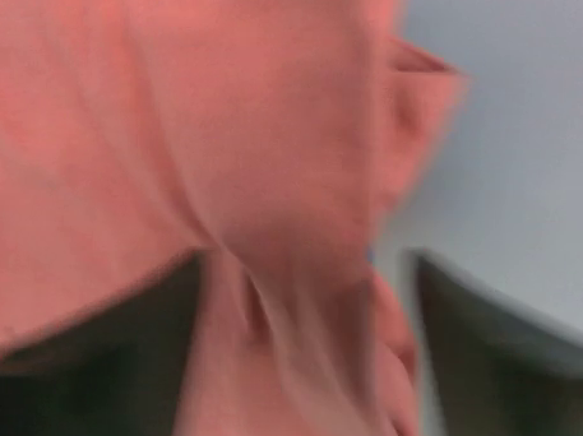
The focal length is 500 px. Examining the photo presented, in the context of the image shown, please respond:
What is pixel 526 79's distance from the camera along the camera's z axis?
0.775 ft

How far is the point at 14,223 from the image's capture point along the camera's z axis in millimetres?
224

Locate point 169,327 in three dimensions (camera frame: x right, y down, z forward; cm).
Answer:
(-2.3, 2.0, 9.4)

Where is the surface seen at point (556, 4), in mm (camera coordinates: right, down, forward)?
(118, -95, 213)

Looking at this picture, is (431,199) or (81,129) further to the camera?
(431,199)

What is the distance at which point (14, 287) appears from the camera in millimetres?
230

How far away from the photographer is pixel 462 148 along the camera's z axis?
282 mm

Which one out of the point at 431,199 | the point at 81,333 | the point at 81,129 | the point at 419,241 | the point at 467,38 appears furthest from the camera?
the point at 419,241

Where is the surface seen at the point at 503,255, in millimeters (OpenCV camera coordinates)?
(120, 21, 280)

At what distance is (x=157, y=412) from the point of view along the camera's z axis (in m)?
0.089

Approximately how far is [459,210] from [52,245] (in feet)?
0.716

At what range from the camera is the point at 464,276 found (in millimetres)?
310

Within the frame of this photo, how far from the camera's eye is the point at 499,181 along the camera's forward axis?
0.877ft

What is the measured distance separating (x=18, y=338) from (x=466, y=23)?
268mm

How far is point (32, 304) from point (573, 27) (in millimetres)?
269

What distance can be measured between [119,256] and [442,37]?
0.202 meters

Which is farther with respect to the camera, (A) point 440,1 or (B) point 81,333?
(A) point 440,1

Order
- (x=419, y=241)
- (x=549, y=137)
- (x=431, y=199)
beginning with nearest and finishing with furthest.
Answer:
(x=549, y=137) → (x=431, y=199) → (x=419, y=241)

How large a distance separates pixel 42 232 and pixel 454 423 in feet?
0.638

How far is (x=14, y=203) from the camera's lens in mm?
222

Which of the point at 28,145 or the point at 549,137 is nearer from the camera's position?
the point at 28,145

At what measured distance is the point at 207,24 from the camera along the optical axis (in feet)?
0.578
